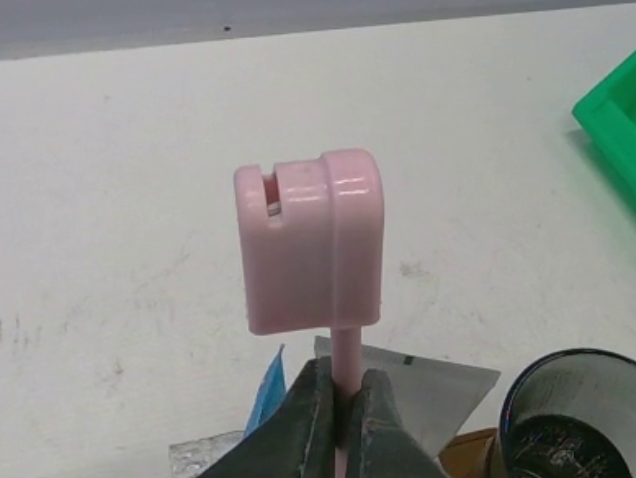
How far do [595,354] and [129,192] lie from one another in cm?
32.6

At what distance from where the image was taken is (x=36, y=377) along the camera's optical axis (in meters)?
0.366

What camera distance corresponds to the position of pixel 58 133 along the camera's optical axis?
48.2 centimetres

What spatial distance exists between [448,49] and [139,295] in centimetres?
35.0

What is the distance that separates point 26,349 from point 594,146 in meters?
0.441

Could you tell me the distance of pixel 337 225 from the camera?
98 mm

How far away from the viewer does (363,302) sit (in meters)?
0.108

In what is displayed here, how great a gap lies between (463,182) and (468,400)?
1.092 ft

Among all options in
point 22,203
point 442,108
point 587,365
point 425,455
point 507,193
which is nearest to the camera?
point 425,455

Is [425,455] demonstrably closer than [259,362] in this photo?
Yes

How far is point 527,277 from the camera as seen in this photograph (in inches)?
17.05

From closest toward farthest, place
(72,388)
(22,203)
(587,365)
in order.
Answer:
(587,365), (72,388), (22,203)

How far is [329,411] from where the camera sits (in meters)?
0.111

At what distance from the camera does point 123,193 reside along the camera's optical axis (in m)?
0.452

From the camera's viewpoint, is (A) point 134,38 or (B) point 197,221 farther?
(A) point 134,38

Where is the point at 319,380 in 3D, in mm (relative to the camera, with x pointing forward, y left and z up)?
(127, 0, -28)

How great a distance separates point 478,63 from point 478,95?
0.142 feet

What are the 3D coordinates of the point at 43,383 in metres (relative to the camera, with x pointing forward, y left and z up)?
(0.364, 0.153, -0.081)

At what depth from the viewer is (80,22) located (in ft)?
1.856

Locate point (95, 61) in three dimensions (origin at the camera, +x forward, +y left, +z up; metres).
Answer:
(0.531, 0.172, 0.137)

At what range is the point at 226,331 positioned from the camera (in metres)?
0.393

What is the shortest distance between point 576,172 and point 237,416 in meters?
0.324

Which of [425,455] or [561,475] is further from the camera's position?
[561,475]
